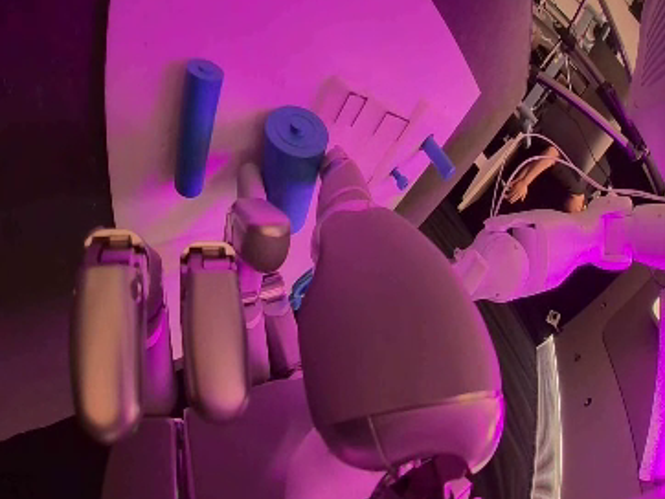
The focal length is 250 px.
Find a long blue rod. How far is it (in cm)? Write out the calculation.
Position in the image: (199, 123)
Edge pixels: (182, 194), (206, 61)
Span in pixels = sqrt((206 - 182)^2 + (194 - 61)^2) = 135 px
Physical span: about 4.8 cm
Depth = focal length * physical span / span in pixels = 250 * 4.8 / 135 = 8.9 cm
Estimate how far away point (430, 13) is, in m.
0.13
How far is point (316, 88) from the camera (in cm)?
12.5
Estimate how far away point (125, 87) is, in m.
0.07
